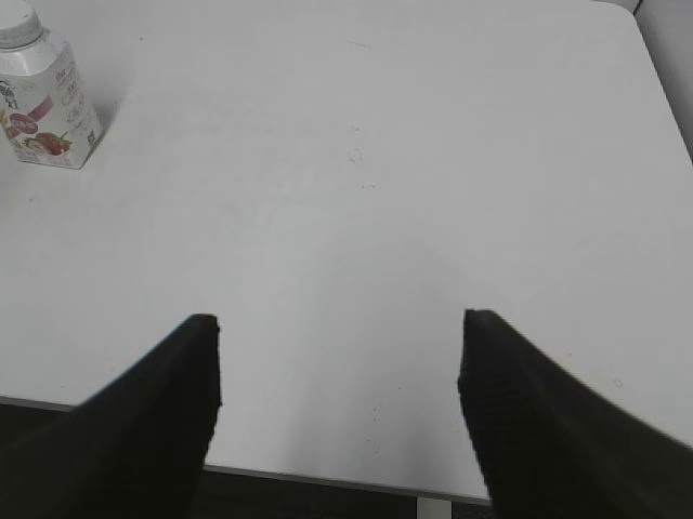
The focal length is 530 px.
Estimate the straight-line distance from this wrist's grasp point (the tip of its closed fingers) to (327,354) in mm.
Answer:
245

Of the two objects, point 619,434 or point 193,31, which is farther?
point 193,31

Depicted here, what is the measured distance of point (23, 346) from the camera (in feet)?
1.150

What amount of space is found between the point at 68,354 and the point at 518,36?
21.45 inches

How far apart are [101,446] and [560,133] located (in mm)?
513

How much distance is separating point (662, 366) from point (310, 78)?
39.4 cm

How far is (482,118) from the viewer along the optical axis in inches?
20.31

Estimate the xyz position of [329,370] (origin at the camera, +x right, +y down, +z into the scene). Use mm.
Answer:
(-13, 87, 353)

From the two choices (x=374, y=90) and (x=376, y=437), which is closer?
(x=376, y=437)

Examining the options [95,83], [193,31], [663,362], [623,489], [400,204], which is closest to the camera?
[623,489]

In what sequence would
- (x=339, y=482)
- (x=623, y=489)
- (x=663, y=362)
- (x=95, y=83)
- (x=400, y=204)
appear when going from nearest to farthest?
1. (x=623, y=489)
2. (x=339, y=482)
3. (x=663, y=362)
4. (x=400, y=204)
5. (x=95, y=83)

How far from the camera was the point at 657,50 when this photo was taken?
0.630 m

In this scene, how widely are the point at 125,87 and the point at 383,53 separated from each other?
0.263 meters

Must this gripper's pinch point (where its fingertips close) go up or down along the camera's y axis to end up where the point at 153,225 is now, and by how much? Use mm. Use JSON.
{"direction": "up", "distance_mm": 37}

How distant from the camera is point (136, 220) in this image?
417 mm

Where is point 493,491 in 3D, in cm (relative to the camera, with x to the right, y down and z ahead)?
(2.8, 4.9, 10.4)

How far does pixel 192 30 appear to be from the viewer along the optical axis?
57.1 centimetres

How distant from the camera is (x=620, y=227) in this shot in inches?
17.44

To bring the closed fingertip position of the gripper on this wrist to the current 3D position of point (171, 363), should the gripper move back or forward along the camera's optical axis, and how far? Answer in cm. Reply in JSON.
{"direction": "back", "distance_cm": 2.8}

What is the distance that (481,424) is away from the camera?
0.355ft

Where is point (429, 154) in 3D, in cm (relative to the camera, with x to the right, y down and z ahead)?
(7.3, -7.8, 48.2)

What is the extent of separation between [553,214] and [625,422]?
0.396 meters

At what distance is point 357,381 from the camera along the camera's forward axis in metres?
0.350

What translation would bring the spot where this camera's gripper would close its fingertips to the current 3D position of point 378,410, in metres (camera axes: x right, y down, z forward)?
(0.020, 0.083, 0.218)

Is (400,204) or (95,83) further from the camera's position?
(95,83)

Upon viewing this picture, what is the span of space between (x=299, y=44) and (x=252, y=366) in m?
0.363

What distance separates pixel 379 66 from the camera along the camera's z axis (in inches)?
21.86
